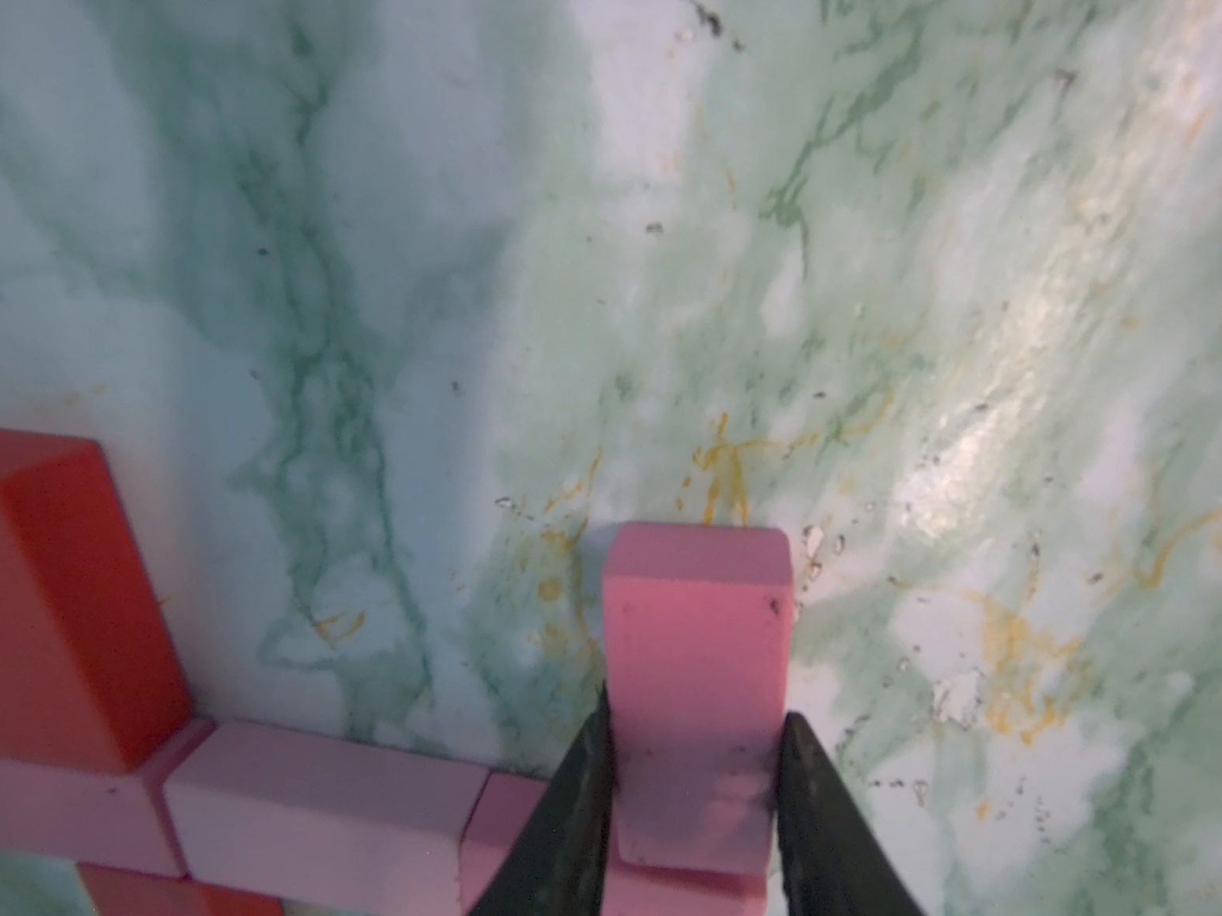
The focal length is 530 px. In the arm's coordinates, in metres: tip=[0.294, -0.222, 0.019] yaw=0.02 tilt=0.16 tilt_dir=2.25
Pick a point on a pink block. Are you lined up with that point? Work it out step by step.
Pink block: pixel (695, 645)
Where the gripper would land: (686, 740)
Gap right in the picture ≈ 0.002 m
Gap up in the picture ≈ 0.025 m
Picture right, in the arm's axes = (cos(yaw), sin(yaw)) = (cos(0.02), sin(0.02)) = (1.000, 0.020)
Picture up, in the arm's axes = (-sin(yaw), cos(yaw)) = (-0.020, 1.000)
Move = gap right × picture right + gap up × picture up = 0.002 × (1.000, 0.020) + 0.025 × (-0.020, 1.000) = (0.002, 0.025) m
Target = tip + move = (0.294, -0.222) + (0.002, 0.025) = (0.296, -0.197) m
Distance to move = √(0.002² + 0.025²) = 0.025 m
Lined up (within 0.02 m)? 0.025 ≥ 0.02, so no
